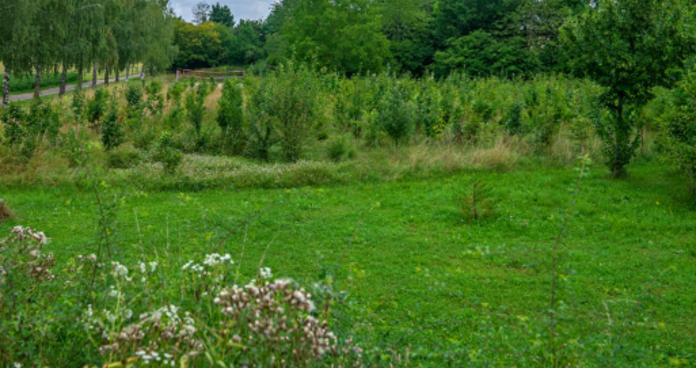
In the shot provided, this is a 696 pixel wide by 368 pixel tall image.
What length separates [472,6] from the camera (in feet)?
138

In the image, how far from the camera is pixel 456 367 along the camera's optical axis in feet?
10.2

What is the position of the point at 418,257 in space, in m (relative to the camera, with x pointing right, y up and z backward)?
(0.91, -0.94, -7.12)

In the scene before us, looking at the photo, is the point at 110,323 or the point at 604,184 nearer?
the point at 110,323

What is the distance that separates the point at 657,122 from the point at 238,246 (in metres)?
10.1

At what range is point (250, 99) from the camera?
14598 millimetres

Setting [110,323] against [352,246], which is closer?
[110,323]

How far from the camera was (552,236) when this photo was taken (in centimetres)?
807

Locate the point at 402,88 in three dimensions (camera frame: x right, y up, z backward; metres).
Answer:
(1.65, 2.89, -16.61)

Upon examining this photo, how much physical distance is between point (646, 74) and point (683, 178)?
7.46 feet

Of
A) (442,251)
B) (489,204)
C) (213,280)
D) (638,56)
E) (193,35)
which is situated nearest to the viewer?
(213,280)

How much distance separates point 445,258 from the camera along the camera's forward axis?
23.4 ft

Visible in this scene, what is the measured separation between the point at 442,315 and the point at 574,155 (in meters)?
9.53

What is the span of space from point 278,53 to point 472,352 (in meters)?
49.3

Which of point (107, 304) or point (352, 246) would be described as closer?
point (107, 304)

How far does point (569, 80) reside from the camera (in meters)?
24.7

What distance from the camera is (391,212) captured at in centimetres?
932

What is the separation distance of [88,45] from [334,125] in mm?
14462

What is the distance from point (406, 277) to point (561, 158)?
8507 millimetres

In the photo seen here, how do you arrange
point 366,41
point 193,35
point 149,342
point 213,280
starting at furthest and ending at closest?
1. point 193,35
2. point 366,41
3. point 213,280
4. point 149,342

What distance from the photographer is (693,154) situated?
968 centimetres

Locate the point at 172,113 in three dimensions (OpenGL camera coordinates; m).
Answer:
(-4.62, 1.87, -14.54)

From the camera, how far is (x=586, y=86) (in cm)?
1968
